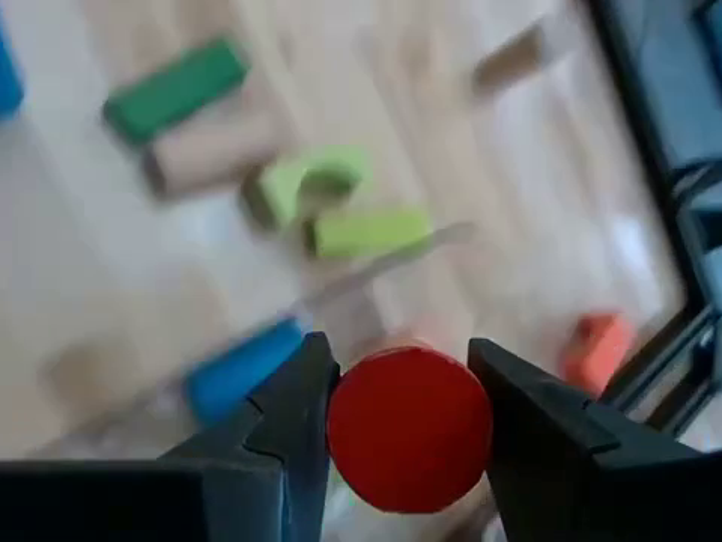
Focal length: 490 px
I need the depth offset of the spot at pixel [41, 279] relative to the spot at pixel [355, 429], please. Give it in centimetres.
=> 13.9 centimeters behind.
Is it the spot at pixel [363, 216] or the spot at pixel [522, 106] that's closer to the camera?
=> The spot at pixel [363, 216] is closer.
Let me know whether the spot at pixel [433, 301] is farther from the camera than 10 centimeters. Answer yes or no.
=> yes
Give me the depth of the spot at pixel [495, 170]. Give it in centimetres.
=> I'd say 36.7 centimeters.
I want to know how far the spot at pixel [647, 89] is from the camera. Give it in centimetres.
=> The camera is 44.4 centimeters from the spot at pixel [647, 89].
